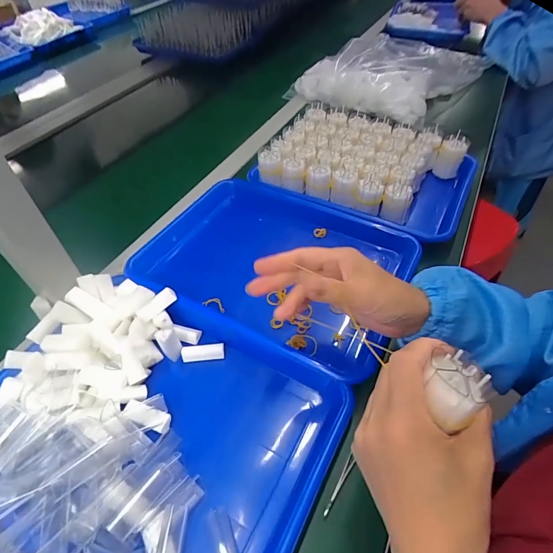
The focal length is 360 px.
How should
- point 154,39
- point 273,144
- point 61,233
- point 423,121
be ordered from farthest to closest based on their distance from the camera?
1. point 61,233
2. point 154,39
3. point 423,121
4. point 273,144

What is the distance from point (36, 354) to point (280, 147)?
445mm

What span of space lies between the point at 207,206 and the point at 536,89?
1.03 metres

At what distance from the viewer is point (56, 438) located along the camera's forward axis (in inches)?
12.50

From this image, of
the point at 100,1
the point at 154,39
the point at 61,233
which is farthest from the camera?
the point at 61,233

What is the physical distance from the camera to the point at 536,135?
1080mm

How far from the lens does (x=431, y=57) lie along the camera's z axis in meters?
0.91

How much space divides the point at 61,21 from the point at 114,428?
1414 millimetres

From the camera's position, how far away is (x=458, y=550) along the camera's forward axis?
0.633ft

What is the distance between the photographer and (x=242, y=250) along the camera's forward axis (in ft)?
1.87

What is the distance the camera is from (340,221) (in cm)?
53.6

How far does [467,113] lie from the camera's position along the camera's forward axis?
0.90 meters

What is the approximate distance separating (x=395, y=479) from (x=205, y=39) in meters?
1.16

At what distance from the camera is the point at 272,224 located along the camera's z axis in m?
0.56

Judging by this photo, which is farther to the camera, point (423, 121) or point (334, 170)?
point (423, 121)

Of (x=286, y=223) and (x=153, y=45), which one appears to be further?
(x=153, y=45)

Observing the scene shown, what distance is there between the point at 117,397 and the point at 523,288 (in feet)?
6.51

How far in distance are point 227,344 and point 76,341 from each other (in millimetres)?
166

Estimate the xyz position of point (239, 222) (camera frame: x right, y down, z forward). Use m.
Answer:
(-0.058, -0.085, 0.572)

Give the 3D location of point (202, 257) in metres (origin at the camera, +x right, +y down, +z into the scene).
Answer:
(-0.111, -0.029, 0.542)

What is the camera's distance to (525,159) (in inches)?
43.14

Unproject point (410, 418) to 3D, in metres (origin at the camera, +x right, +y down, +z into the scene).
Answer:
(0.078, 0.082, 0.210)

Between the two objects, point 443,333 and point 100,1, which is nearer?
point 443,333
